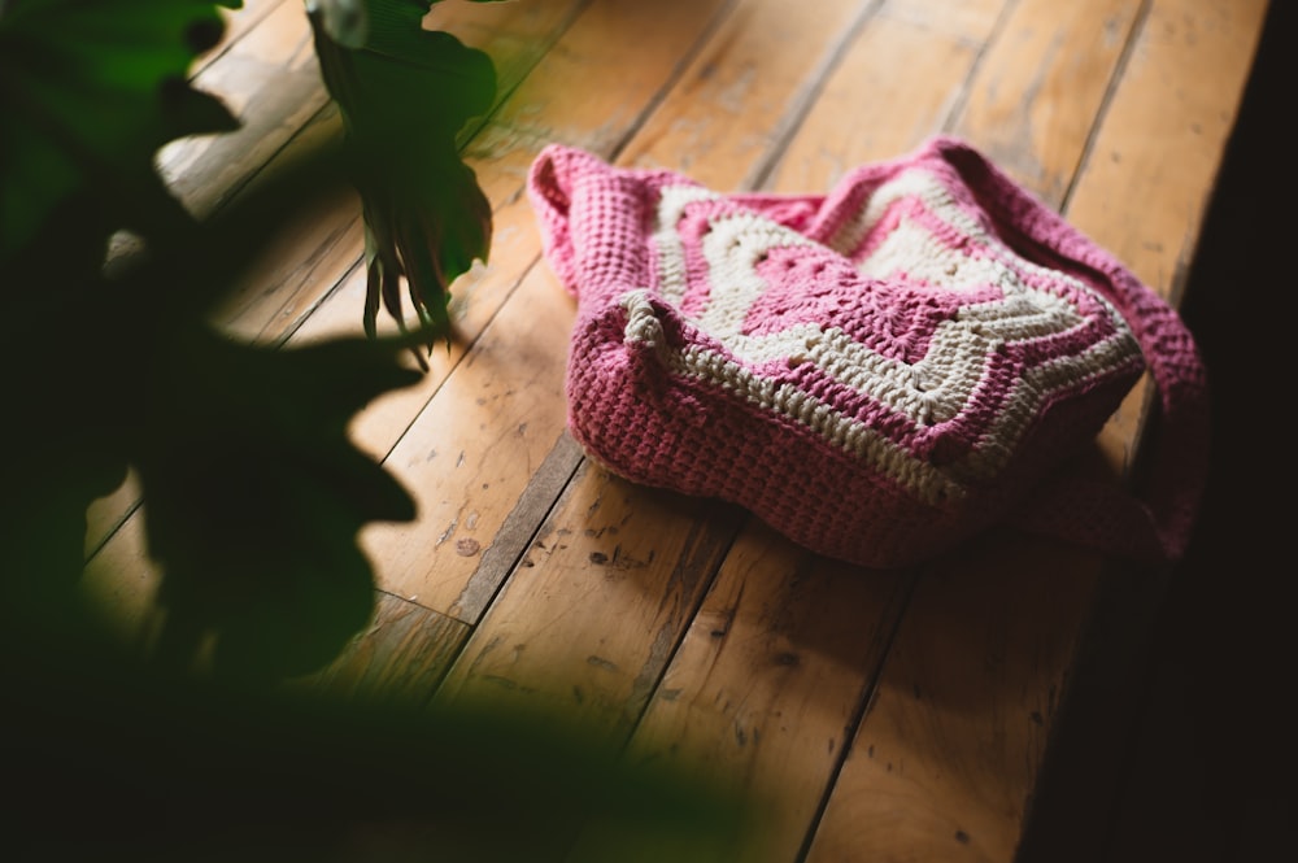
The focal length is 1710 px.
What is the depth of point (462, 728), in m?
0.472
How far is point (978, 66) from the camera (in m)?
1.210
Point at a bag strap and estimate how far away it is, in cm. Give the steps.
Pixel: (1164, 364)
Opposite edges: (962, 142), (1172, 558)
Size in pixels = sqrt((1172 - 962)^2 + (558 - 142)^2) = 466 px
Actual size ≈ 26.8 cm
Distance = focal length * actual size / size in pixels = 1710 * 26.8 / 466 = 98.3 cm
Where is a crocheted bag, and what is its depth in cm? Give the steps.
Pixel: (866, 356)
Opposite edges: (549, 262), (1203, 434)
Size in pixels = sqrt((1203 - 549)^2 + (434 - 262)^2) = 676 px
Actual size ≈ 36.1 cm
Distance = focal length * actual size / size in pixels = 1710 * 36.1 / 676 = 91.3 cm
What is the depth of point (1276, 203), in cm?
129.9
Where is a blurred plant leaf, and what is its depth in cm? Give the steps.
Pixel: (265, 496)
Opposite edges: (265, 348), (265, 678)
Size in pixels = 678 - 348 = 330 px
Actual size ≈ 10.2 cm
Distance = focal length * actual size / size in pixels = 1710 * 10.2 / 330 = 52.9 cm
